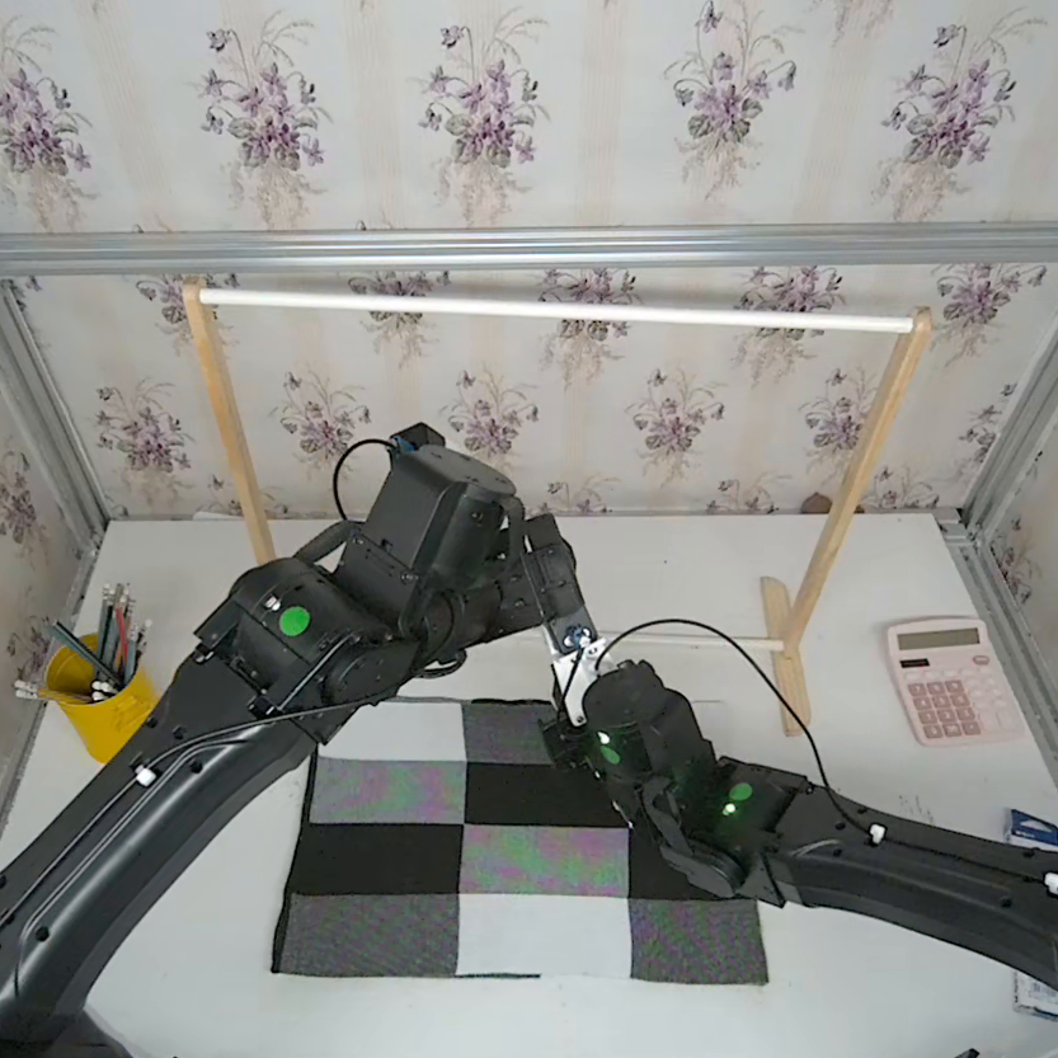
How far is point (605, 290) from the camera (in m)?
1.043
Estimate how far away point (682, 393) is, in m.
1.151
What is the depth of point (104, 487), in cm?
123.6
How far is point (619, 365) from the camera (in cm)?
110.9
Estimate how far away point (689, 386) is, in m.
1.142
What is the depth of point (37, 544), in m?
1.147
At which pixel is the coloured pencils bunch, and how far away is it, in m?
(109, 668), 0.957 m
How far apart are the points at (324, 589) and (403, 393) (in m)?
0.726
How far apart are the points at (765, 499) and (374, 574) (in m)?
0.899
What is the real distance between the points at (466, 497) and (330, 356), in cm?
70.6
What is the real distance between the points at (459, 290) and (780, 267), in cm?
35.7
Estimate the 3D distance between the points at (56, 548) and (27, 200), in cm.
42.6
